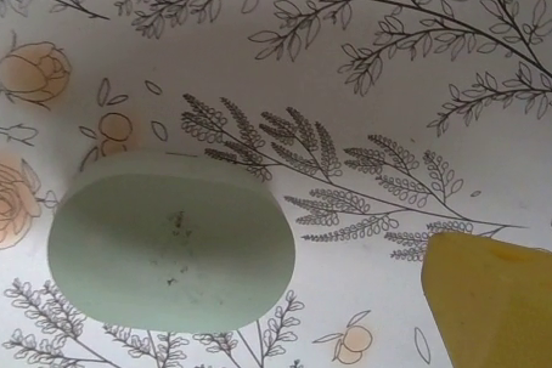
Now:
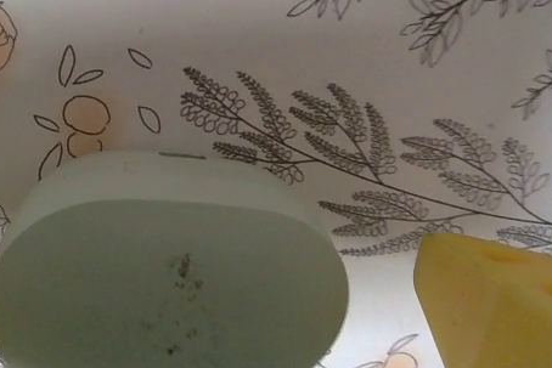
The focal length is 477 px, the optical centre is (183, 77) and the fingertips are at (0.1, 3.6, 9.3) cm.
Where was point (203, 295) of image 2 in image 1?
[192, 241]
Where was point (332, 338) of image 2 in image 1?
[285, 284]
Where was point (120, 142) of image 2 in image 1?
[139, 146]
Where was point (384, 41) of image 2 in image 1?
[326, 77]
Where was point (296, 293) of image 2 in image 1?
[258, 248]
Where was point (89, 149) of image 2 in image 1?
[116, 151]
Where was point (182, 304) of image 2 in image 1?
[178, 247]
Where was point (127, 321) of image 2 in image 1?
[139, 259]
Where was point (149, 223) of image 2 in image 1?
[157, 192]
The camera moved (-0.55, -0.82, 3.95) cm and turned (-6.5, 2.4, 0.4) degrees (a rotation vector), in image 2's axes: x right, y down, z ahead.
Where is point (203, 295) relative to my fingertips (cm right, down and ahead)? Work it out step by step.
Match in image 1: (192, 241)
Lens distortion: small
Without the rotation = (192, 241) rotated by (6.5, -2.4, -0.4) degrees = (173, 183)
Disparity in y = 183 − 295 = -112 px
Pixels from centre = 183 − 77 = 106 px
Depth = (focal length × move down − pixels from centre × move ahead) ÷ disparity = (477 × (-0.82) − 106 × 3.95) ÷ (-112) = (-391.14 − 418.7) ÷ (-112) = -809.84 ÷ (-112) = 7.2 cm
Right of the camera = (x − centre x) × depth ÷ focal length = (203 − 183) × 7.2 ÷ 477 = 0.3 cm
Down from the camera = (y − centre y) × depth ÷ focal length = (295 − 77) × 7.2 ÷ 477 = 3.3 cm
Offset = (right, down, depth) − fingertips = (0.3, 3.3, 7.2) − (0.1, 3.6, 9.3) = (0.2, -0.3, -2.1) cm
Between the fingers? maybe
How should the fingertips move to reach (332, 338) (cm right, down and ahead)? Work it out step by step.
Match in image 1: (285, 284)
Lens distortion: small
Without the rotation = (285, 284) rotated by (6.5, -2.4, -0.4) degrees = (262, 221)
Disparity in y = 221 − 338 = -117 px
Pixels from centre = 221 − 77 = 144 px
Depth = (focal length × move down − pixels from centre × move ahead) ÷ disparity = (477 × (-0.82) − 144 × 3.95) ÷ (-117) = (-391.14 − 568.8) ÷ (-117) = -959.94 ÷ (-117) = 8.2 cm
Right of the camera = (x − centre x) × depth ÷ focal length = (332 − 183) × 8.2 ÷ 477 = 2.6 cm
Down from the camera = (y − centre y) × depth ÷ focal length = (338 − 77) × 8.2 ÷ 477 = 4.5 cm
Offset = (right, down, depth) − fingertips = (2.6, 4.5, 8.2) − (0.1, 3.6, 9.3) = (2.5, 0.9, -1.1) cm
Between the fingers? maybe
